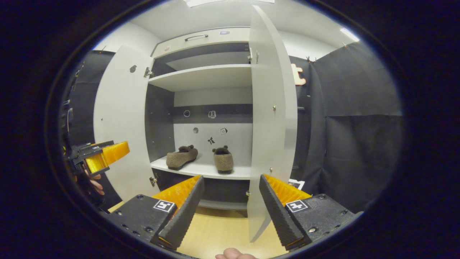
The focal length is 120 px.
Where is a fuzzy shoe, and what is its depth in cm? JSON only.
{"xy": [222, 155], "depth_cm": 42.2}
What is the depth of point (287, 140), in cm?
12.4
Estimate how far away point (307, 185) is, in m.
0.878
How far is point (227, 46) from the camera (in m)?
0.363
